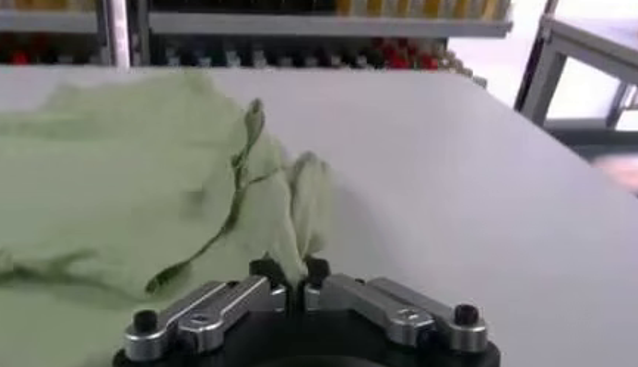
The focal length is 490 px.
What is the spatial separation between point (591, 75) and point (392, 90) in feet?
6.622

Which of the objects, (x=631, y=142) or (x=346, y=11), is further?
(x=631, y=142)

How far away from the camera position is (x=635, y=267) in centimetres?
36.0

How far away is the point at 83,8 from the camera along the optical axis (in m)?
0.973

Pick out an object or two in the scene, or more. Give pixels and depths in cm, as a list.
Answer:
- shirt (22, 195): 32.9 cm

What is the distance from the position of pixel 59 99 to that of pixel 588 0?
2.090m

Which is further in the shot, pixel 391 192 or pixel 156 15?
pixel 156 15

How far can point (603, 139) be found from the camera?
7.965ft

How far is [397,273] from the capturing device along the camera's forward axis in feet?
1.058

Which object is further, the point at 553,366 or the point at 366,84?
the point at 366,84

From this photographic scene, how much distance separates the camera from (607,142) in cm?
244.1

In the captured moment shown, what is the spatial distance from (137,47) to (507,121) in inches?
30.09

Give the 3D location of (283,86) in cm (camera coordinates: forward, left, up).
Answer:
(56.0, 4.2, 11.3)

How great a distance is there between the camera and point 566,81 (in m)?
2.207

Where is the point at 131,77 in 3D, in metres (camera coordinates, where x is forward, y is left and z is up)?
(0.533, 0.213, 0.120)

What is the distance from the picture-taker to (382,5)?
1.142 m

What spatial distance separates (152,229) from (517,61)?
1.888 meters

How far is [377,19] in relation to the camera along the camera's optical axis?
3.735 ft
